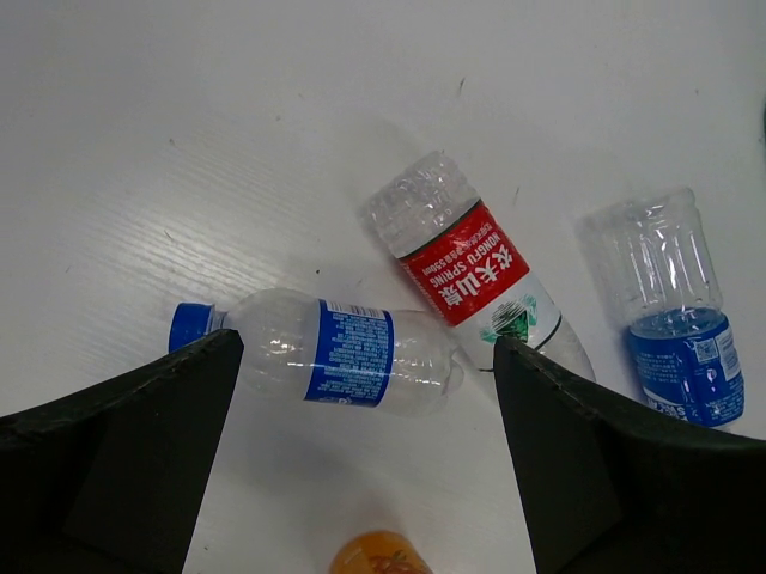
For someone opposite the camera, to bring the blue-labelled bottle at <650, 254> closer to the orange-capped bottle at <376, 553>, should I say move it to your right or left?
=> right
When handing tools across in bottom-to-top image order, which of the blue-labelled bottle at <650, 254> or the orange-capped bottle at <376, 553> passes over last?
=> the blue-labelled bottle
